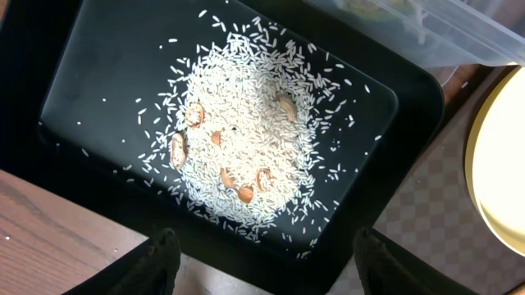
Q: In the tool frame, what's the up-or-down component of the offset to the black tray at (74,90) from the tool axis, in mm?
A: 22 millimeters up.
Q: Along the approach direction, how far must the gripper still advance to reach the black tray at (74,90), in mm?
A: 133 millimeters.
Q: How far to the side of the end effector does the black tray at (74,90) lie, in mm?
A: 147 millimeters to the left.
